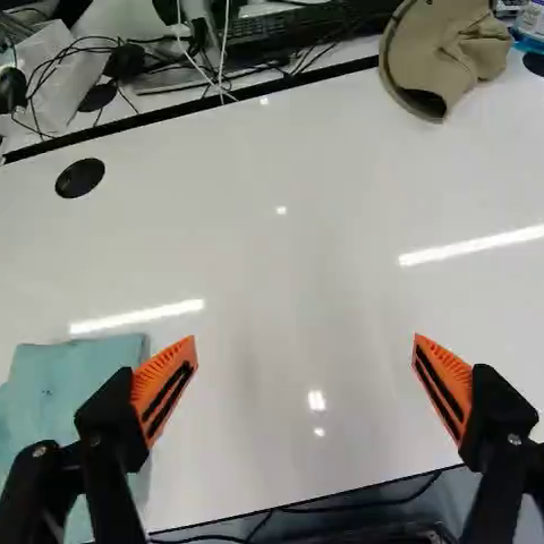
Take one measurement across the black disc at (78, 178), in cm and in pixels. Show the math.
True size ≈ 8.4 cm
Endpoints: (59, 194), (101, 161)
Apparent size = √((101 - 59)² + (194 - 161)²) = 53 px
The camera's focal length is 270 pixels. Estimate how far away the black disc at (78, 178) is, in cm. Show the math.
Distance from the camera = focal length · true size / apparent size = 270 · 8.4 / 53 = 42.8 cm
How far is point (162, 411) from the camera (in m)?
0.140
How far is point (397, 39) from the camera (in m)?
0.464
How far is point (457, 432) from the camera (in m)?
0.126
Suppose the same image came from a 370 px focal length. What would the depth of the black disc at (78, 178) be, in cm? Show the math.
Distance from the camera = focal length · true size / apparent size = 370 · 8.4 / 53 = 58.6 cm
